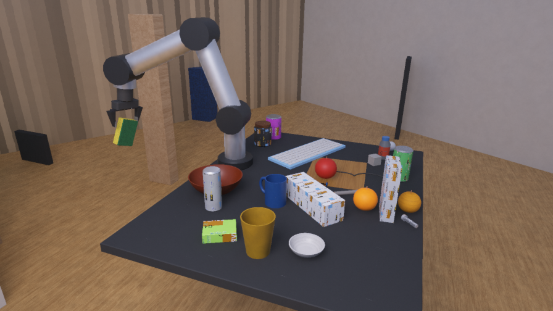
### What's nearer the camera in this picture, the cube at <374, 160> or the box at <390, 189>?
The box

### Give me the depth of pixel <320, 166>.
~1.30 metres

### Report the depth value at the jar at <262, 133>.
~1.60 metres

